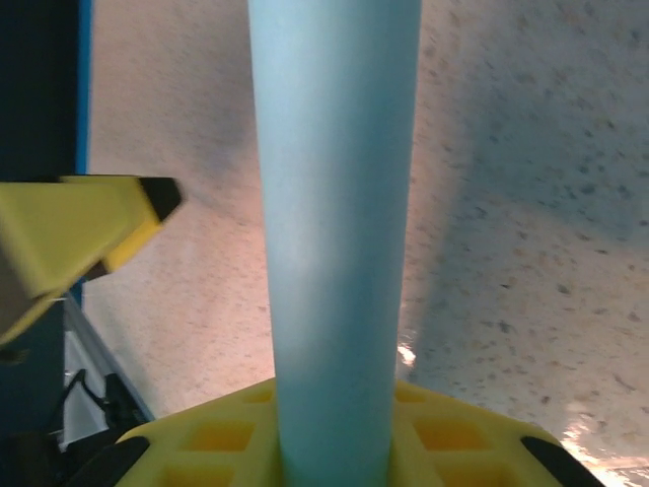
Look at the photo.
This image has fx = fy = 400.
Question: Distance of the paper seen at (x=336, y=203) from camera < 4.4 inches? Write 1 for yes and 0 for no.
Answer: 1

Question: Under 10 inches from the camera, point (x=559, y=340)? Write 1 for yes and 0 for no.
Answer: 1

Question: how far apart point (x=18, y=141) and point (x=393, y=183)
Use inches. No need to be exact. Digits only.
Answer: 24

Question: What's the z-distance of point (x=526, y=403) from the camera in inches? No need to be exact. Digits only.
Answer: 6

